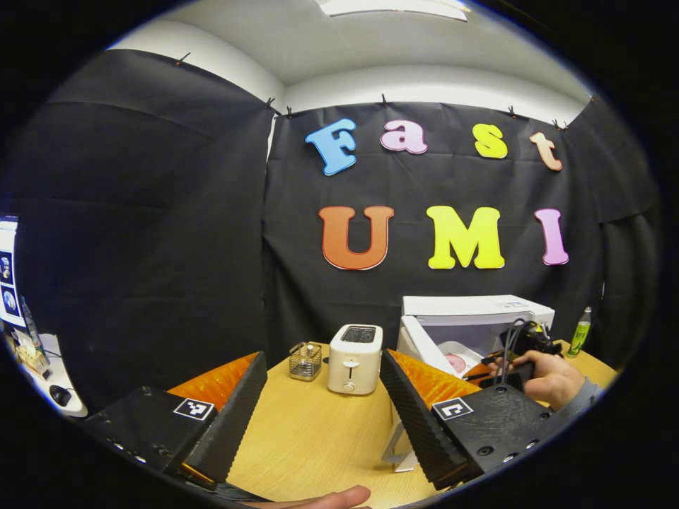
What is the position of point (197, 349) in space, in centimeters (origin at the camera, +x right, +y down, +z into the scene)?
(-52.2, 40.1, 64.9)

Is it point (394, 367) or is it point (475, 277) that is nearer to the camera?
point (394, 367)

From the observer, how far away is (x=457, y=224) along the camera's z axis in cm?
83.5

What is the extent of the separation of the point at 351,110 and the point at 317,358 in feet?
4.20

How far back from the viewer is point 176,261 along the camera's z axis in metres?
0.63

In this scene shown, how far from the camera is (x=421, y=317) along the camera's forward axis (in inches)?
17.43

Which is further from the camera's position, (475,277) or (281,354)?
(281,354)

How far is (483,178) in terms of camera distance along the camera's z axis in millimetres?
820

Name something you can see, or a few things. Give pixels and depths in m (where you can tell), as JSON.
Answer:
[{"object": "wooden table", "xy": [311, 438]}, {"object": "plate", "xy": [456, 360]}, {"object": "small wire holder", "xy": [304, 360]}, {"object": "monitor", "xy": [0, 268]}, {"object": "green bottle", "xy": [580, 331]}, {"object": "microwave", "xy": [477, 311], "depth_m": 0.440}]

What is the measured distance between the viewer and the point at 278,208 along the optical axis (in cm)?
96.6

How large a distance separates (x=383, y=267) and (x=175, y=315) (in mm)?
810

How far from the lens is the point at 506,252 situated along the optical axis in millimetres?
755

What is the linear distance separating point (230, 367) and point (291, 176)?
40.05 inches

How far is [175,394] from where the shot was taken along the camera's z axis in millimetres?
62

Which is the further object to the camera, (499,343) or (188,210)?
(188,210)

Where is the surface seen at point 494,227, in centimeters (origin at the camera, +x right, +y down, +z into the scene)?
(65.1, -13.1, 78.7)

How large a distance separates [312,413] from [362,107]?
1434 mm

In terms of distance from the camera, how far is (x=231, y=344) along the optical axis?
2.530 ft
